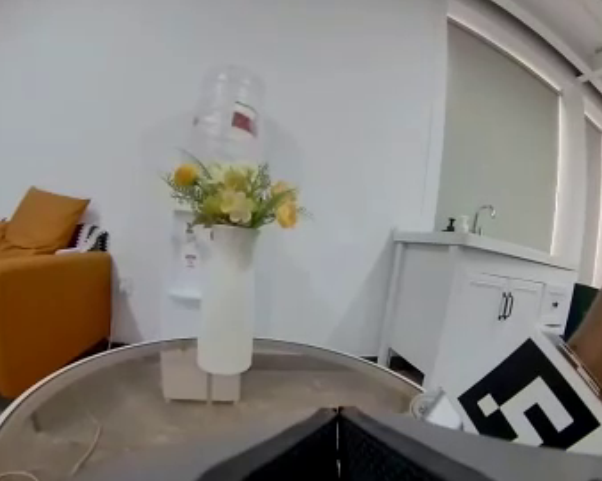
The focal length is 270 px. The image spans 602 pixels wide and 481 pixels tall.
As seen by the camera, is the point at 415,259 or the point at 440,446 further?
the point at 415,259

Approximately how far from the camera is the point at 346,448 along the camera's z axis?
8.6cm

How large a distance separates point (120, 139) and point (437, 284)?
1.630m

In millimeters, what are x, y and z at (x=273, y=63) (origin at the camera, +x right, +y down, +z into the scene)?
(-161, -929, 1310)

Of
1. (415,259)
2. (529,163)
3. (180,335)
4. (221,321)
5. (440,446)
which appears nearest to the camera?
(440,446)

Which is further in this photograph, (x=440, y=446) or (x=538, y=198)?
(x=538, y=198)

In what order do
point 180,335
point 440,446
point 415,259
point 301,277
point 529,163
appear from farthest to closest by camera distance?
1. point 529,163
2. point 301,277
3. point 415,259
4. point 180,335
5. point 440,446

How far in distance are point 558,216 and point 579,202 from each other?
10.20 inches

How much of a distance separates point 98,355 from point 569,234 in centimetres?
305.4

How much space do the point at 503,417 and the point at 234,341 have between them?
39.6cm

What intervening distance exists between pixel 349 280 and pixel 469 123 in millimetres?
1393

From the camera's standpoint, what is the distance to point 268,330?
1320mm

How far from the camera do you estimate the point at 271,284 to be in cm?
132.1

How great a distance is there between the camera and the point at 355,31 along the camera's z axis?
136.8 cm

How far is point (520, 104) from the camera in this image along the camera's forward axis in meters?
1.711

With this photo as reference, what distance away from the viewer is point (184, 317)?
94.9cm

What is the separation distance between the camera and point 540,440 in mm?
72

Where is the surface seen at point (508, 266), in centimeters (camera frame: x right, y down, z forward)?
(90.7, 9.6, 97.6)

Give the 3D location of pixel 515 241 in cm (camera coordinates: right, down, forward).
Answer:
(162.5, -2.9, 168.4)

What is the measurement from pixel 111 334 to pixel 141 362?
42.22 inches

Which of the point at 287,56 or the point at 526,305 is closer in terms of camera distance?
the point at 526,305

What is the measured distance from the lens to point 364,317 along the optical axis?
138.8cm

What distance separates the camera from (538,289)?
1020 millimetres
